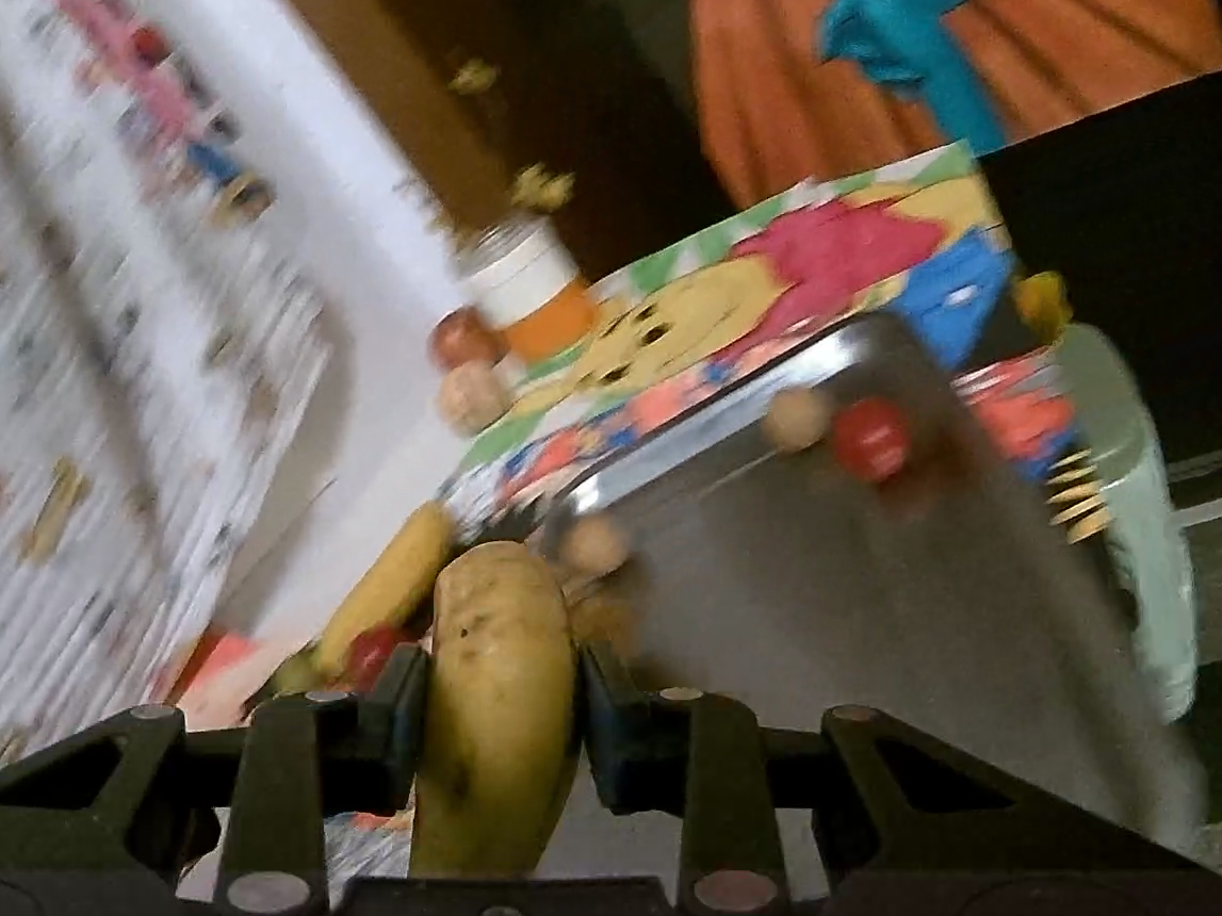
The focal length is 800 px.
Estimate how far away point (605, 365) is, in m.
0.556
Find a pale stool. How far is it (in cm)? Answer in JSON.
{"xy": [1135, 505], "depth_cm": 51.6}
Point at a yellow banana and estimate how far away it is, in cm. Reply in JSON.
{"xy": [501, 697], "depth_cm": 11.8}
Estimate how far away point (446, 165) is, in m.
0.672
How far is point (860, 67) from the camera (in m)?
0.659
